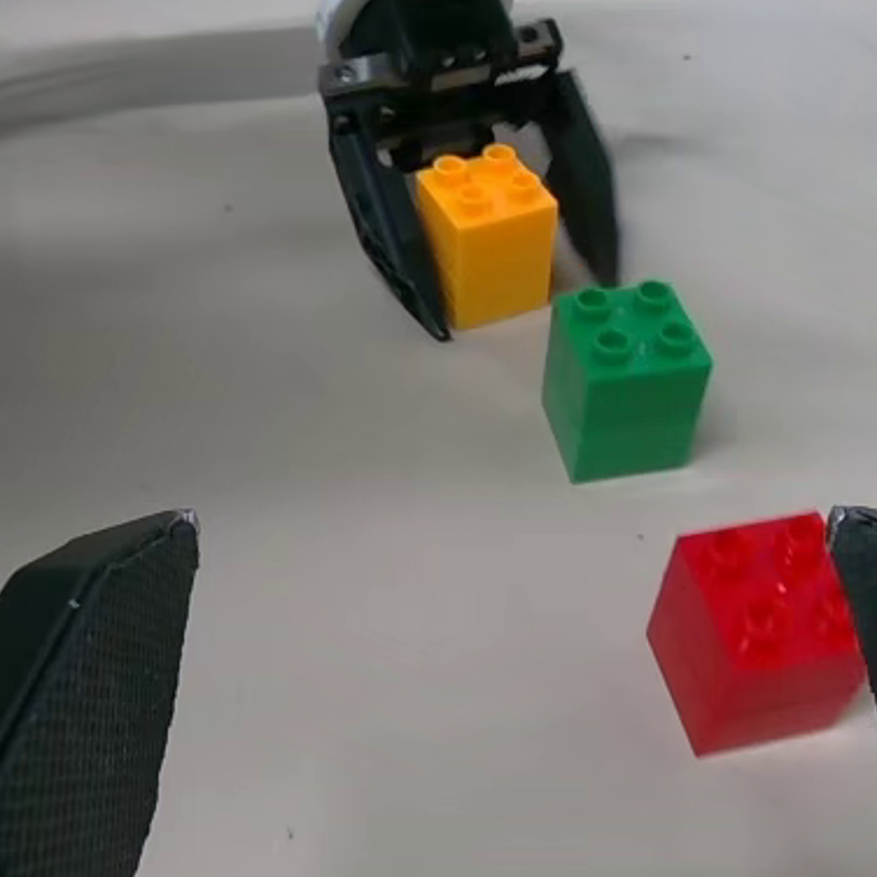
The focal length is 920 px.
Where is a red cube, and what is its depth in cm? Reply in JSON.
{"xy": [752, 637], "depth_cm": 14.8}
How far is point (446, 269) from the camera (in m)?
0.240
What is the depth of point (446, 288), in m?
0.244
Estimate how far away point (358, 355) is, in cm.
24.6
